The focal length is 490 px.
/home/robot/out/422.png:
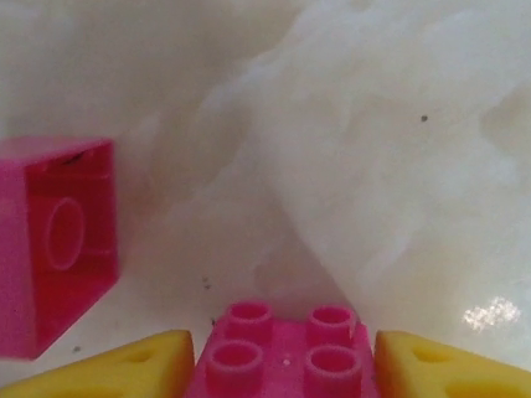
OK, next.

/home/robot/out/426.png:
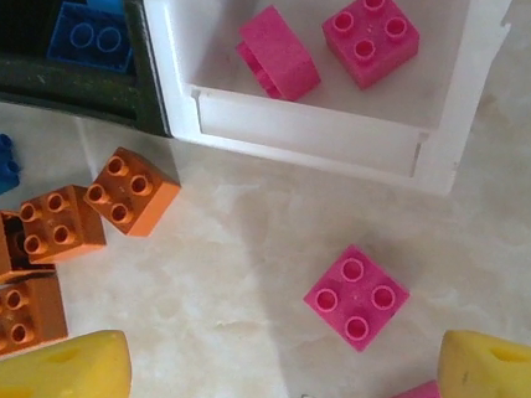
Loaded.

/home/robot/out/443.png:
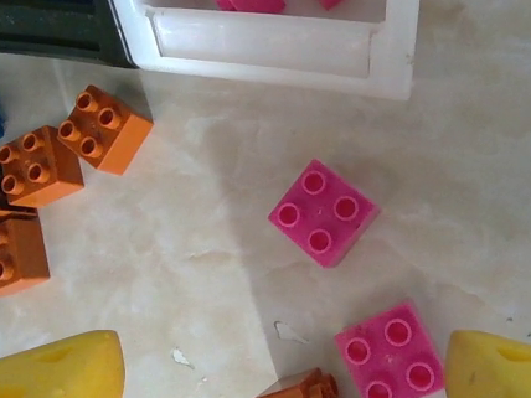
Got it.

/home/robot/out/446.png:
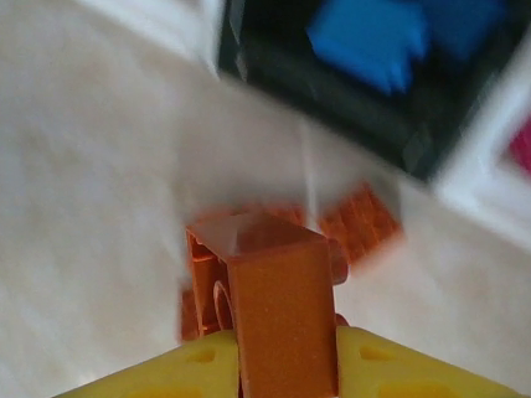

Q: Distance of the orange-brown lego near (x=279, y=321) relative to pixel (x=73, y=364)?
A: 0.226 meters.
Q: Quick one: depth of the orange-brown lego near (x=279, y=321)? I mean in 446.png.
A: 0.085 meters.
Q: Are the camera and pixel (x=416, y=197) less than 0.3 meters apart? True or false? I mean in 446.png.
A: True.
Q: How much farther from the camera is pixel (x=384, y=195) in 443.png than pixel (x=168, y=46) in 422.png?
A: 0.109 meters.
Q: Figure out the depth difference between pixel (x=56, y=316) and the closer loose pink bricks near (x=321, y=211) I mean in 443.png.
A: 0.060 meters.
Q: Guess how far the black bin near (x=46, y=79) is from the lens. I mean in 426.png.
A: 0.228 meters.
